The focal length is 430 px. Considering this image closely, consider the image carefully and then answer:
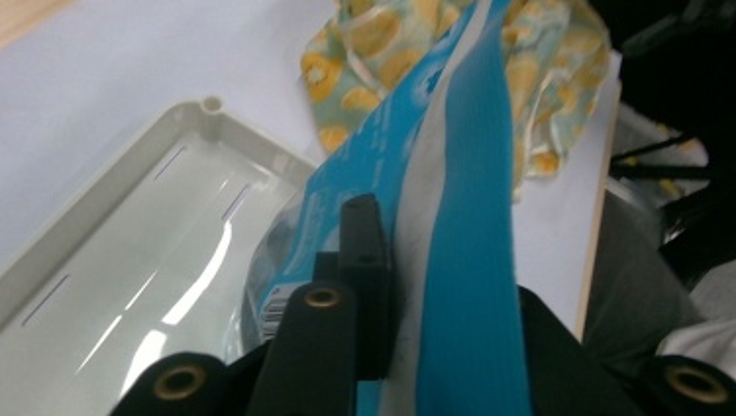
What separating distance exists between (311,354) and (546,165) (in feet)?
1.362

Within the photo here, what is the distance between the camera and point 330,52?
13.73 inches

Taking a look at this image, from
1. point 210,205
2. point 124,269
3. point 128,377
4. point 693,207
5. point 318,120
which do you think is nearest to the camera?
point 128,377

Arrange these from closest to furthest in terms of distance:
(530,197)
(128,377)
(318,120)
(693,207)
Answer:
(128,377) < (318,120) < (530,197) < (693,207)

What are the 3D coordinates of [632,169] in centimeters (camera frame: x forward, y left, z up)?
(152.0, -92.4, 13.4)

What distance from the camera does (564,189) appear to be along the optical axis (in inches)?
17.39

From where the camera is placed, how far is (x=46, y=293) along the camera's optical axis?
0.244 meters

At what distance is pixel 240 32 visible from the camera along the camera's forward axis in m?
0.381

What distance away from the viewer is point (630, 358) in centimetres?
53.8

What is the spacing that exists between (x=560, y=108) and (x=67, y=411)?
18.73 inches

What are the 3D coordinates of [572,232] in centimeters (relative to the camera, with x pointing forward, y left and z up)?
(42.1, -19.7, -2.4)

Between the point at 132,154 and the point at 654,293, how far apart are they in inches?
23.89

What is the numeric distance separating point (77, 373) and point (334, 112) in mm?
253

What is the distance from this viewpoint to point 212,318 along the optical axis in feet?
0.897

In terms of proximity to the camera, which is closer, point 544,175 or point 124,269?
point 124,269

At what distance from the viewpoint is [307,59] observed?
14.03 inches

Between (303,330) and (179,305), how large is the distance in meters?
0.239

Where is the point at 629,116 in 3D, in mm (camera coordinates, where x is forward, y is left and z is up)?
(1730, -1039, 364)

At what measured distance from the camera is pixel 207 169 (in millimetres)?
312

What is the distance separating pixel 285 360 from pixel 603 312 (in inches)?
23.55

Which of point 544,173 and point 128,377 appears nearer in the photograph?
point 128,377

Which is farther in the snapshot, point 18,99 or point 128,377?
point 18,99

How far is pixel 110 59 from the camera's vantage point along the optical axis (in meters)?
0.324
